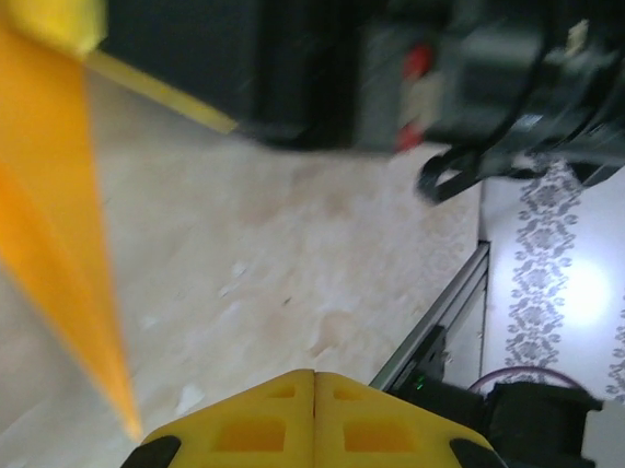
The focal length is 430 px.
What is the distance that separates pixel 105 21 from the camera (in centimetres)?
8.8

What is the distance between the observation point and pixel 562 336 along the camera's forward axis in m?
0.601

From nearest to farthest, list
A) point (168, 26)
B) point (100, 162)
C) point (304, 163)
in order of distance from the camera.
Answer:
point (168, 26)
point (100, 162)
point (304, 163)

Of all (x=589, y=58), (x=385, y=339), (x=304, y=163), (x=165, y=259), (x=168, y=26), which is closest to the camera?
(x=168, y=26)

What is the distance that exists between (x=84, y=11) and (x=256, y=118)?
40 millimetres

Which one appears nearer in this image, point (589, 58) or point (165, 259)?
point (589, 58)

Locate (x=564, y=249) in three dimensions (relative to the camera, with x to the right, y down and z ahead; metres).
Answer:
(0.332, 0.021, 0.565)

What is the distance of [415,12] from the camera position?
0.080 m

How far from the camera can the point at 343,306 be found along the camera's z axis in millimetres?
275

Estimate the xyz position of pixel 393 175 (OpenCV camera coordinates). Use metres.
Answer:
(0.058, -0.042, 0.312)

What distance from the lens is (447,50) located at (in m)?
0.084

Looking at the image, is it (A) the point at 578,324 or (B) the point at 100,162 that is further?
(A) the point at 578,324

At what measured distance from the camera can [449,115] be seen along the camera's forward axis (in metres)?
0.089

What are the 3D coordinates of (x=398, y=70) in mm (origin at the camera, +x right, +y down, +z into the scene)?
(16, -31, 82)

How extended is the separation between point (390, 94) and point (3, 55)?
98mm

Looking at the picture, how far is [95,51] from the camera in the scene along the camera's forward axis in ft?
0.291

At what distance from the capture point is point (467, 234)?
510 mm

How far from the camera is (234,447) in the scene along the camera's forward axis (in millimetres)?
73

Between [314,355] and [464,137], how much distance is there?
0.170m

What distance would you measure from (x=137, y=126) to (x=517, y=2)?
0.378ft

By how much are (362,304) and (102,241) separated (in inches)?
7.75

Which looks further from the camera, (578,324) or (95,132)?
(578,324)

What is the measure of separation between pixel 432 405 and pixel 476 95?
307 millimetres
